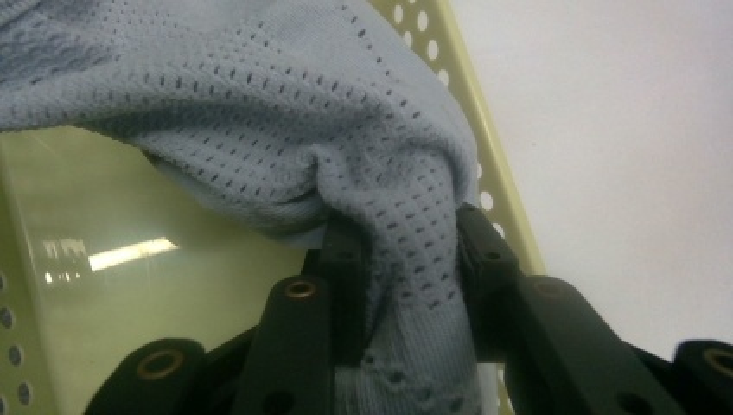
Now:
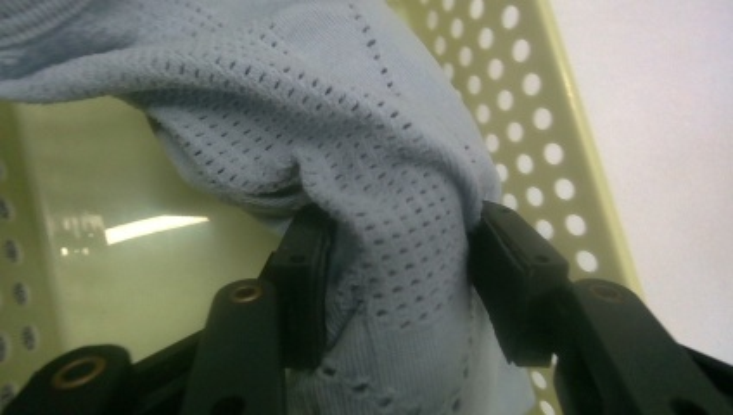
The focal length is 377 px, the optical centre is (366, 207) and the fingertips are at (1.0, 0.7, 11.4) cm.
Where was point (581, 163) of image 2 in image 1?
[496, 178]
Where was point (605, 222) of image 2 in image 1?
[519, 228]
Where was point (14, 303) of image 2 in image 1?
[10, 363]
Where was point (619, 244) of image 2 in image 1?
[531, 249]
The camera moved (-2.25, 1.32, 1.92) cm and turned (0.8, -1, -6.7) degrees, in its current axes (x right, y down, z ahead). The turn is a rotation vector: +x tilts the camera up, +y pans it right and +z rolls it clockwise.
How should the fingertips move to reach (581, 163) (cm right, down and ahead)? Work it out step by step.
Match in image 1: (496, 178)
Lens distortion: small
Without the rotation = (496, 178) rotated by (-0.8, 1, 6.7) degrees = (506, 199)
Shift in x = 506 - 581 = -75 px
Pixels from centre = 506 - 366 = 140 px
Depth = (focal length * move right - pixels from centre * move ahead) / shift = (377 * (-2.25) - 140 * 1.92) / (-75) = (-848.25 - 268.8) / (-75) = -1117.05 / (-75) = 14.9 cm
Right of the camera = (x - centre x) * depth / focal length = (581 - 366) * 14.9 / 377 = 8.5 cm
Down from the camera = (y - centre y) * depth / focal length = (163 - 207) * 14.9 / 377 = -1.7 cm
Offset = (right, down, depth) - fingertips = (8.5, -1.7, 14.9) - (1.0, 0.7, 11.4) = (7.5, -2.4, 3.5) cm
Between the fingers? no
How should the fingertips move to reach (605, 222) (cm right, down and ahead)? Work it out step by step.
Match in image 1: (519, 228)
Lens distortion: small
Without the rotation = (519, 228) rotated by (-0.8, 1, 6.7) degrees = (523, 252)
Shift in x = 523 - 605 = -82 px
Pixels from centre = 523 - 366 = 157 px
Depth = (focal length * move right - pixels from centre * move ahead) / shift = (377 * (-2.25) - 157 * 1.92) / (-82) = (-848.25 - 301.44) / (-82) = -1149.69 / (-82) = 14.0 cm
Right of the camera = (x - centre x) * depth / focal length = (605 - 366) * 14.0 / 377 = 8.9 cm
Down from the camera = (y - centre y) * depth / focal length = (222 - 207) * 14.0 / 377 = 0.6 cm
Offset = (right, down, depth) - fingertips = (8.9, 0.6, 14.0) - (1.0, 0.7, 11.4) = (7.9, -0.1, 2.6) cm
Between the fingers? no
